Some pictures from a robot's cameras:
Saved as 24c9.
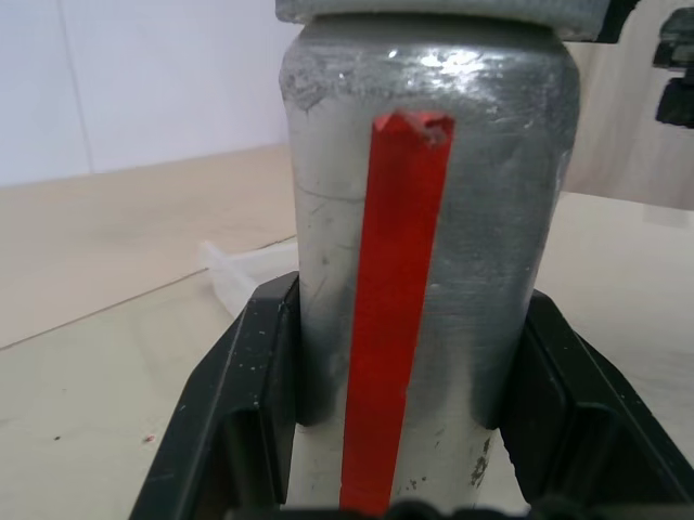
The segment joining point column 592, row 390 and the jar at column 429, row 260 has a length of 0.031 metres.
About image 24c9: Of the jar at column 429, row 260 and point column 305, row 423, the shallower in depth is the jar at column 429, row 260.
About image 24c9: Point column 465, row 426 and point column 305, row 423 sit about 0.030 metres from each other.
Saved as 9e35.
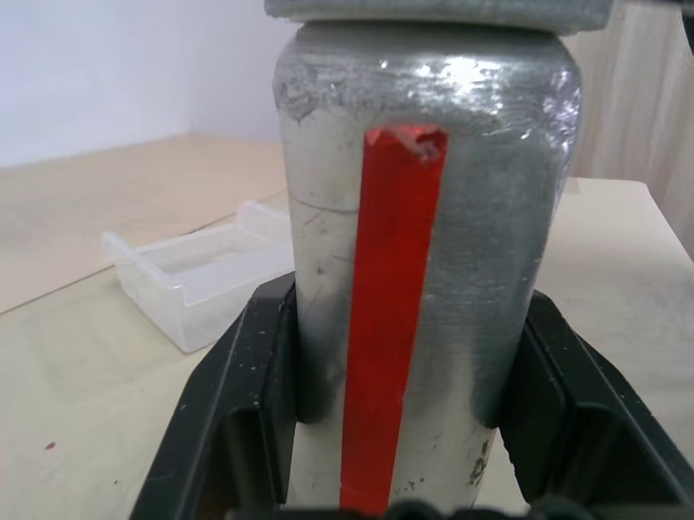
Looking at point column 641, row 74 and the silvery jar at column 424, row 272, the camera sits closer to the silvery jar at column 424, row 272.
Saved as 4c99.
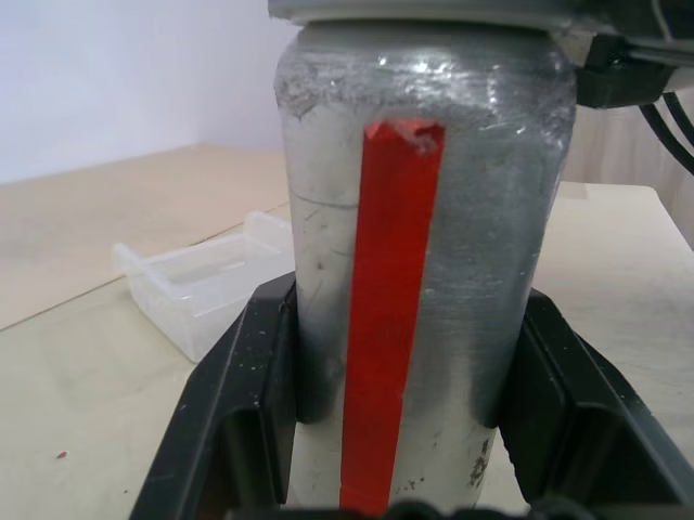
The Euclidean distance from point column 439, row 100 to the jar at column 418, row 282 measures 0.024 metres.
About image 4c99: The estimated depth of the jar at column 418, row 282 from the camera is 0.060 metres.
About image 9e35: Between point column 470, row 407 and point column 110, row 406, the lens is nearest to point column 470, row 407.
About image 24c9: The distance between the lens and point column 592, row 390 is 0.062 metres.
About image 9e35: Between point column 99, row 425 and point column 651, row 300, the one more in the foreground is point column 99, row 425.
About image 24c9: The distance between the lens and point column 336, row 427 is 0.077 metres.
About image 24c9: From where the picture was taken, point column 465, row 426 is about 0.074 metres away.
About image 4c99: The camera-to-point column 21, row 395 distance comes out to 0.197 metres.
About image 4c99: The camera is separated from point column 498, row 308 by 0.064 metres.
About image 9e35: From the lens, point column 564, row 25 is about 0.055 metres away.
